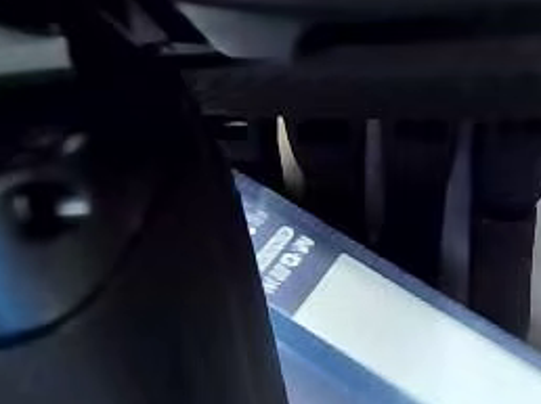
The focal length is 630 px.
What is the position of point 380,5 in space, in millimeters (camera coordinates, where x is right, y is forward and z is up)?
(10, 56, 17)

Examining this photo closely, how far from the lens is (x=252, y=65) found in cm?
7.1

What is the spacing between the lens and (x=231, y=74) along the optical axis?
0.074 m

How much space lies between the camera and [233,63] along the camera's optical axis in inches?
2.77

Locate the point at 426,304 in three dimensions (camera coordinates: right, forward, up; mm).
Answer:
(34, 135, -23)

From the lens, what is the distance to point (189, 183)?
62mm

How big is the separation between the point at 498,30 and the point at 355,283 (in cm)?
8.8

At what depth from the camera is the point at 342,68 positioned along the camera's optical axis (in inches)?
2.72

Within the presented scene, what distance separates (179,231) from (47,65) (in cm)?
1.7

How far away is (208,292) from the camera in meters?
0.063

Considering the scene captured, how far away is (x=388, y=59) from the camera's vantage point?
0.214ft

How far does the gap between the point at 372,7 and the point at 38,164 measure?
0.031 metres

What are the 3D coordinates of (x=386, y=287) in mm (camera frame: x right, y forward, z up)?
(26, 138, -19)

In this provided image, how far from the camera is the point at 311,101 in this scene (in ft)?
0.271

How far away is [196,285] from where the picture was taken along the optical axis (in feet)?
0.200
